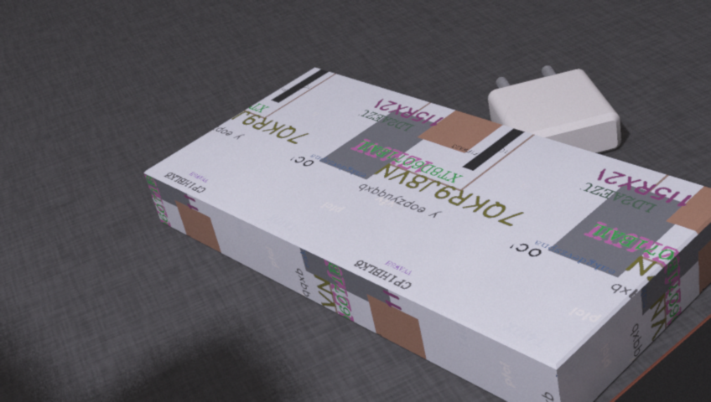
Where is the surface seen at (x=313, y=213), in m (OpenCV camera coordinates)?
(-0.014, 0.004, 0.357)

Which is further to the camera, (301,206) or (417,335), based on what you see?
(301,206)

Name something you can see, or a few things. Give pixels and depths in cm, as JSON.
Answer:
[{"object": "charger", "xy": [558, 110], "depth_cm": 39.7}]

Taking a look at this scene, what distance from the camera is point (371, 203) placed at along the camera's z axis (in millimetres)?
356

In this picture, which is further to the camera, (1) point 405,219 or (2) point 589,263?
(1) point 405,219

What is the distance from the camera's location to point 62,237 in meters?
0.420

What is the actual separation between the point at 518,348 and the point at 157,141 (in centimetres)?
23.4

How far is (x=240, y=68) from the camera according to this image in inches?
20.28

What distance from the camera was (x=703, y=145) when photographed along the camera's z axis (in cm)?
38.9

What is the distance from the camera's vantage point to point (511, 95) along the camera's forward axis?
0.413 m

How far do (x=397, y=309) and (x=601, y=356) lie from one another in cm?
6.1

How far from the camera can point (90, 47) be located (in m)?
0.571

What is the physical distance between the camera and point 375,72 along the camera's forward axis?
0.485 m

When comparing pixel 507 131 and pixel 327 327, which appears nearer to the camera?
pixel 327 327

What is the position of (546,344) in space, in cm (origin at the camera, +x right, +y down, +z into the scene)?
(5.0, 3.8, 28.5)

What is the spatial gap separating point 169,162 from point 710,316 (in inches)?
7.89

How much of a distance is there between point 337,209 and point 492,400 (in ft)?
0.282

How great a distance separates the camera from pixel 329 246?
340 millimetres
